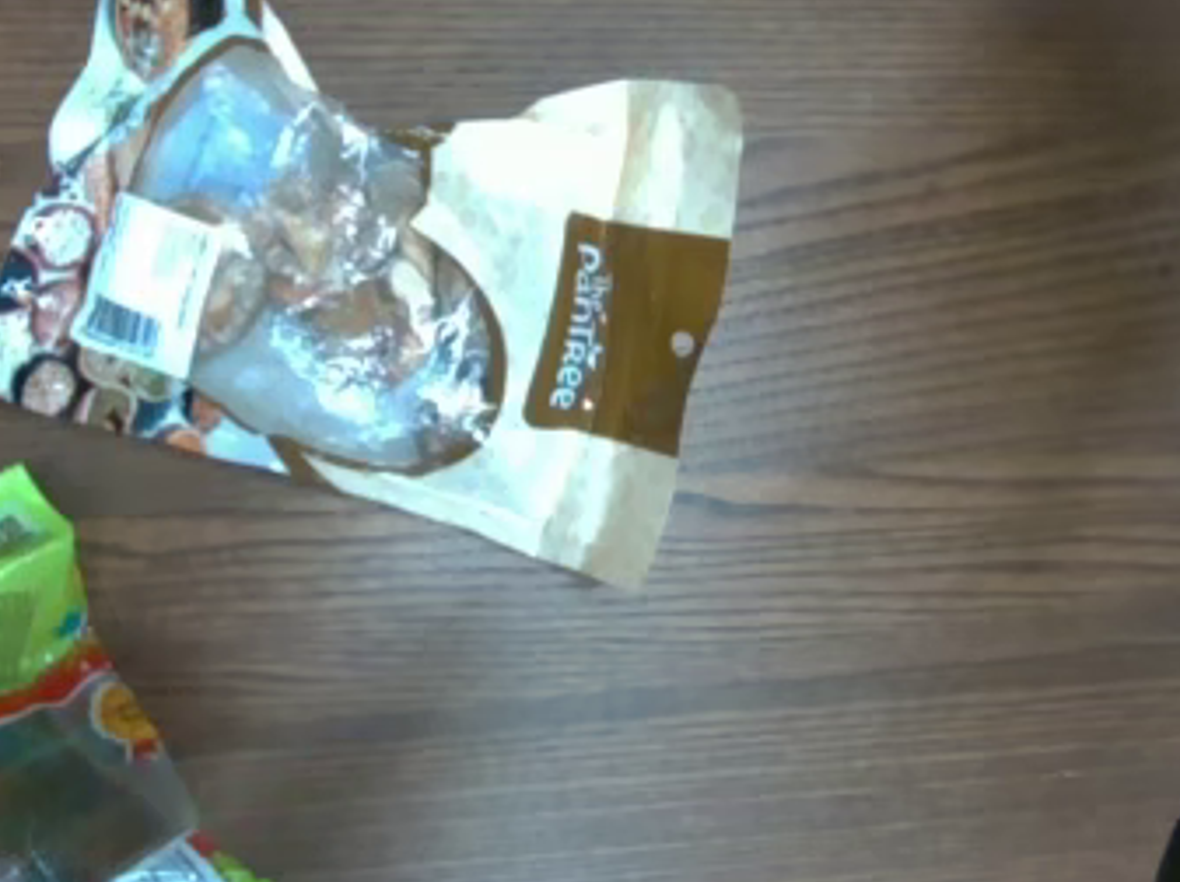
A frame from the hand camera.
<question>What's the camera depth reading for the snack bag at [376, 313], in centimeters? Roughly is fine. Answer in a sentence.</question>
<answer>The snack bag at [376, 313] sits about 35 centimetres away.</answer>
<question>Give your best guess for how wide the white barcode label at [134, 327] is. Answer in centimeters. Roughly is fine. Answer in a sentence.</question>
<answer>It measures about 4 centimetres.</answer>
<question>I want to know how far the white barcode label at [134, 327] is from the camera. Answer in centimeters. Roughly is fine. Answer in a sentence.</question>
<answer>The depth is 34 centimetres.</answer>
